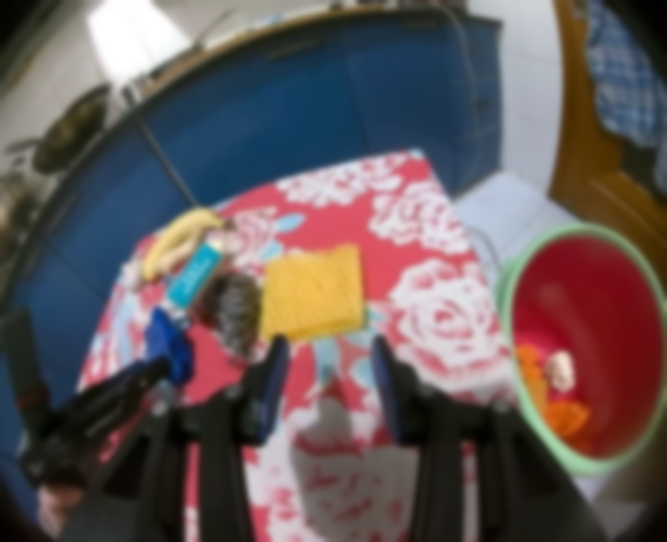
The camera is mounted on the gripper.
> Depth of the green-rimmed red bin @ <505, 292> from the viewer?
182 millimetres
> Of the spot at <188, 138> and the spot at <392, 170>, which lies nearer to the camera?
The spot at <392, 170>
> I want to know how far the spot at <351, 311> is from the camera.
176 millimetres
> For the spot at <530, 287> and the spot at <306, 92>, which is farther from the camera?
The spot at <306, 92>
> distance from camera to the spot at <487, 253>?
800 millimetres
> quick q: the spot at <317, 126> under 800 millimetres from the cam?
Yes
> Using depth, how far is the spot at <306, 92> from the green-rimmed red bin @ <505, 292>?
560 millimetres
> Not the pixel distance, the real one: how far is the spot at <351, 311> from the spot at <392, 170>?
209 millimetres
